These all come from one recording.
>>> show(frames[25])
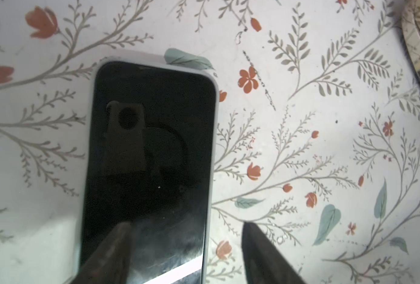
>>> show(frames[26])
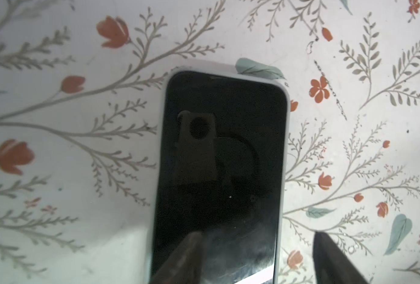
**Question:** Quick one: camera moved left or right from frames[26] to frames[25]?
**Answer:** Right.

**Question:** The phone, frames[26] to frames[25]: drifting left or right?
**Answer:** Left.

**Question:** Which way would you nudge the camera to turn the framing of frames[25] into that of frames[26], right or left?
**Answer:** Left.

